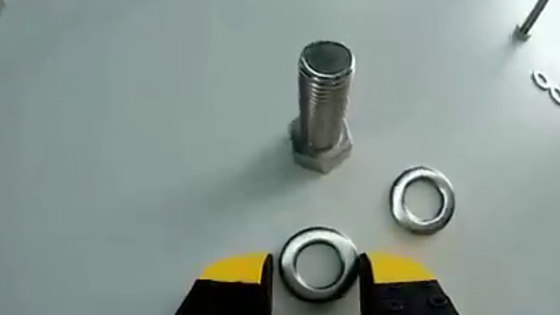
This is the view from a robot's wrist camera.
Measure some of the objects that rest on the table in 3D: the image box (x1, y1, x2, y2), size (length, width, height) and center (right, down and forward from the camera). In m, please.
large metal bolt: [290, 41, 355, 173], [0.026, 0.021, 0.067], [0.018, -0.014, 0.116] m

